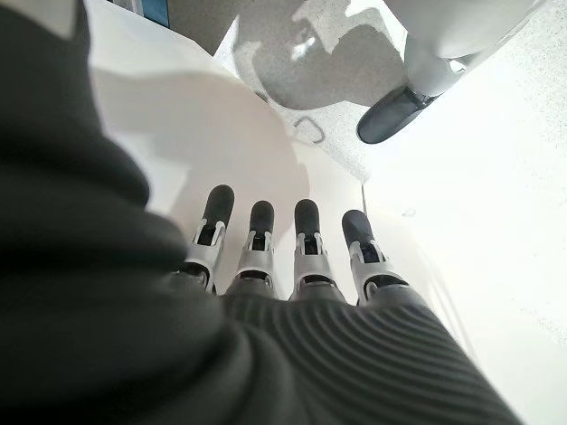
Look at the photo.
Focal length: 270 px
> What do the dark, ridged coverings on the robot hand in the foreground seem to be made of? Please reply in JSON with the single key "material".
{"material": "rubber"}
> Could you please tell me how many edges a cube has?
Twelve edges.
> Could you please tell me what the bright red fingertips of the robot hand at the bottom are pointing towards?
The fingertips are black, not red.
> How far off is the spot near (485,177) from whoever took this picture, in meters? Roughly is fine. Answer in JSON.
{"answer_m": 0.51}
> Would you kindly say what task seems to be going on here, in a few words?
Unclear; a robot hand is reaching over a pale surface.
